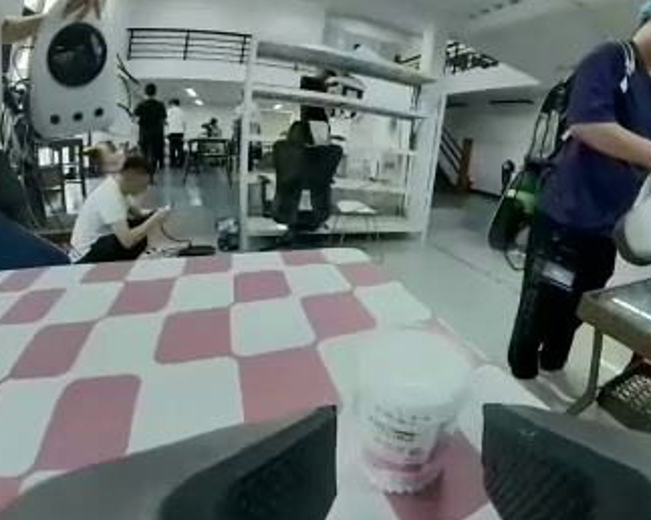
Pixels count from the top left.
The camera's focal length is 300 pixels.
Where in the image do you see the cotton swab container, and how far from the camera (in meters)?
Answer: (x=404, y=410), 0.112 meters
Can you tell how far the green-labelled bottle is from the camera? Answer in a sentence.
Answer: I can't tell, because I don't see any green-labelled bottle.
